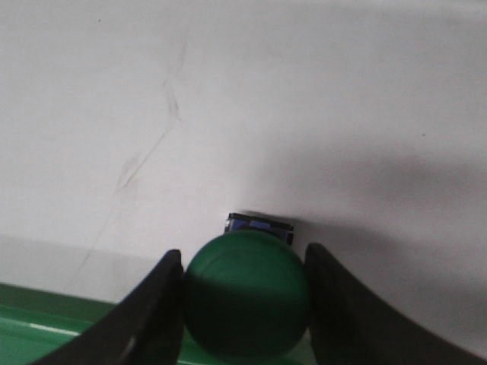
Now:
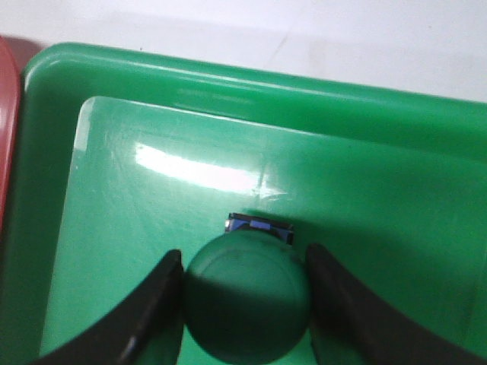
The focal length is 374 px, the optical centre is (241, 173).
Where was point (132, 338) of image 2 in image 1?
on the gripper
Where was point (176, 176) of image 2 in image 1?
out of view
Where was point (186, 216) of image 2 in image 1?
out of view
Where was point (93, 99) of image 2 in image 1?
out of view
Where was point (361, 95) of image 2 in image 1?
hidden
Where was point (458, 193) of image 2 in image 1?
out of view
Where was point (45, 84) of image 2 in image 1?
out of view
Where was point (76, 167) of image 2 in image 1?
out of view
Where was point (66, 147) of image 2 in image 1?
out of view
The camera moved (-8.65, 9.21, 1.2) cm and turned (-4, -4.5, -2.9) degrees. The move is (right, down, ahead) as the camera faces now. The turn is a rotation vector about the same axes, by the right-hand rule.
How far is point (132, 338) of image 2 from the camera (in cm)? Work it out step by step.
In image 1: it moves with the camera, so can't triangulate
Depth ≈ 7.0 cm
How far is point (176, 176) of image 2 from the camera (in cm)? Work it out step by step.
In image 1: out of view, so can't triangulate
Depth ≈ 19.8 cm
